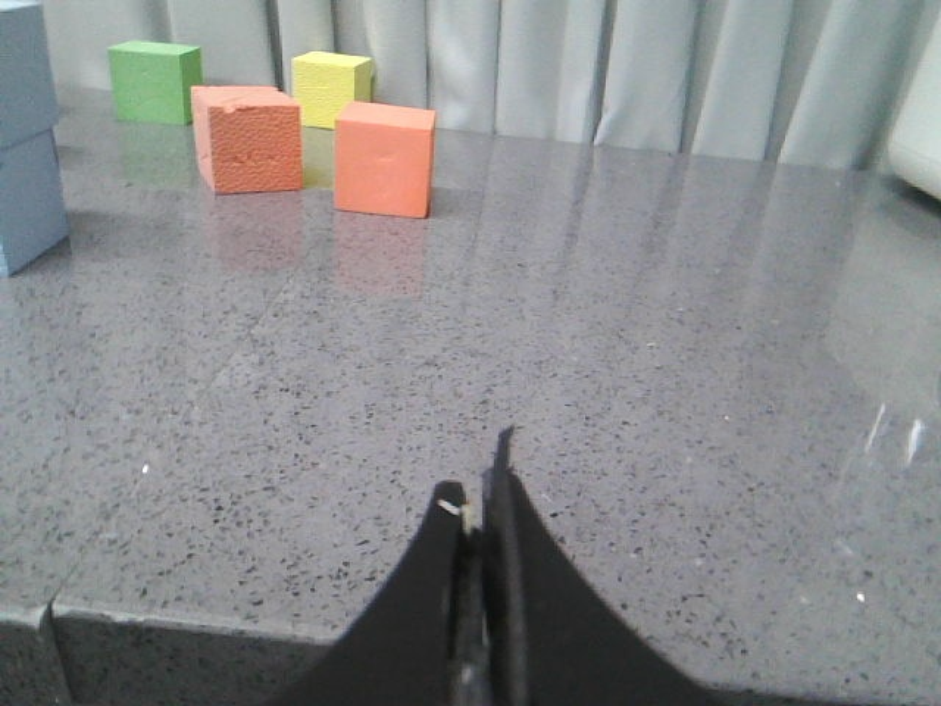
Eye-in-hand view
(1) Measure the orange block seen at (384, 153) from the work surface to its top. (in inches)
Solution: 2.4 inches
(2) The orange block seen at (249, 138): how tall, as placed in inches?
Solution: 2.4 inches
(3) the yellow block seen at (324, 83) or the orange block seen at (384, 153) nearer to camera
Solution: the orange block
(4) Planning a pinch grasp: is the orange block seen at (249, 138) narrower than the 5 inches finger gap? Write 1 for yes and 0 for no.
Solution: 1
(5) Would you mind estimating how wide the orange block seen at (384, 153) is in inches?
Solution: 2.5 inches
